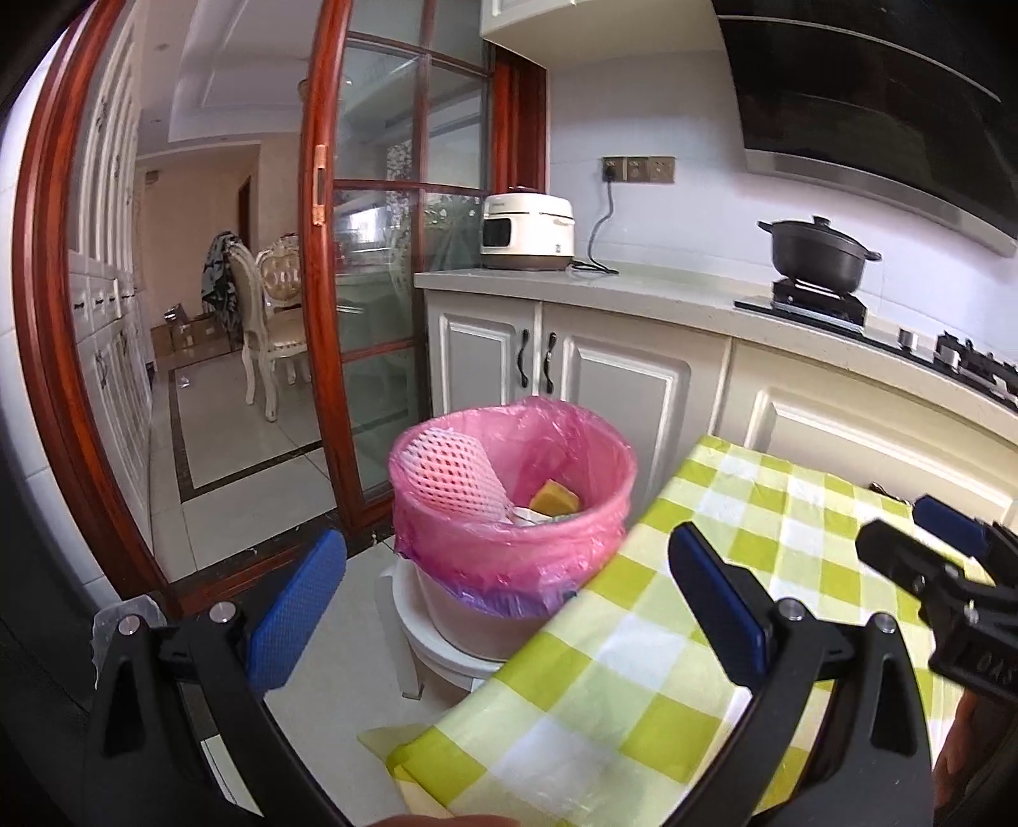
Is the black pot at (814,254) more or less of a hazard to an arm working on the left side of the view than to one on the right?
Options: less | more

less

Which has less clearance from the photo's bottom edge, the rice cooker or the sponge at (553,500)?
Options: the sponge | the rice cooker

the sponge

